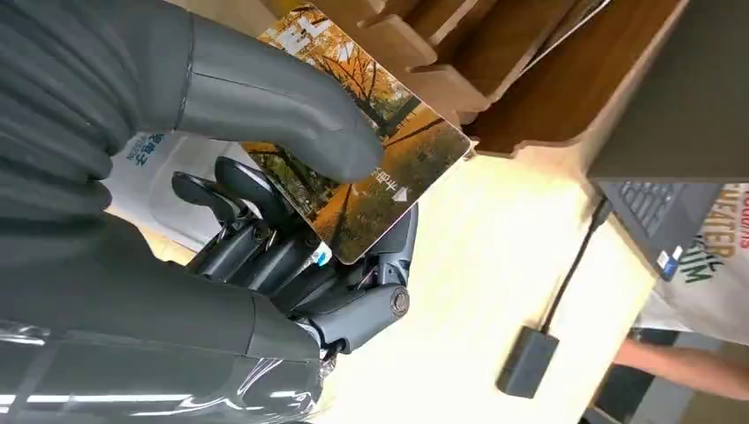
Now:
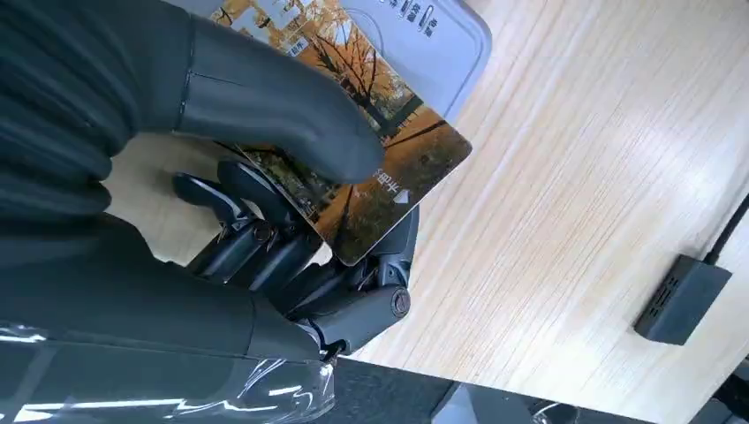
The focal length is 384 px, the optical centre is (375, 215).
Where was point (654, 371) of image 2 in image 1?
[517, 422]
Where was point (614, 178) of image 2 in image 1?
[473, 271]
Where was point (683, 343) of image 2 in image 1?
[531, 397]
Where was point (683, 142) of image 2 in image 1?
[516, 247]
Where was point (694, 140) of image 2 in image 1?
[523, 246]
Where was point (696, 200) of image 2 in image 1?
[530, 286]
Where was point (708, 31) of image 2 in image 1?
[522, 180]
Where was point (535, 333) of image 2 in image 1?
[423, 391]
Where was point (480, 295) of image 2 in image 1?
[380, 360]
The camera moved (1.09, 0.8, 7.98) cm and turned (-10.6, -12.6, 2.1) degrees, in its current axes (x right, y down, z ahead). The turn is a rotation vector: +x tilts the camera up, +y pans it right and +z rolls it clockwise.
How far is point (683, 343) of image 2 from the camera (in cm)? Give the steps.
Match in image 1: (531, 397)
Lens distortion: small
Without the rotation = (531, 397) rotated by (10.6, 12.6, -2.1) degrees = (631, 325)
Disparity in x = 631 - 683 = -52 px
Pixels from centre = 631 - 375 = 256 px
Depth = (focal length × move right - pixels from centre × move ahead) / disparity = (384 × 1.09 - 256 × 7.98) / (-52) = (418.56 - 2042.88) / (-52) = -1624.32 / (-52) = 31.2 cm
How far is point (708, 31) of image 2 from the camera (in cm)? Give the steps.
Match in image 1: (522, 180)
Lens distortion: small
Without the rotation = (522, 180) rotated by (10.6, 12.6, -2.1) degrees = (635, 89)
Disparity in x = 635 - 708 = -73 px
Pixels from centre = 635 - 375 = 260 px
Depth = (focal length × move right - pixels from centre × move ahead) / disparity = (384 × 1.09 - 260 × 7.98) / (-73) = (418.56 - 2074.8) / (-73) = -1656.24 / (-73) = 22.7 cm
